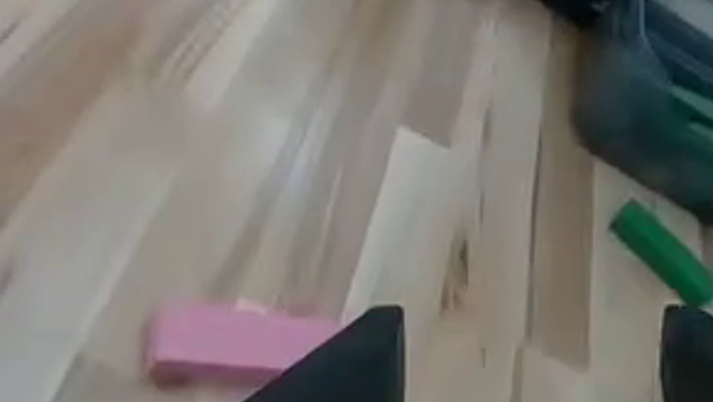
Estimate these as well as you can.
Who is nearer to the camera, the surface at (94, 351) or the surface at (99, 101)?
The surface at (94, 351)

Who is nearer to the camera, the surface at (341, 96) or the surface at (99, 329)?
The surface at (99, 329)

Who is nearer to the camera, the pink block at (241, 341) or the surface at (383, 18)?
The pink block at (241, 341)

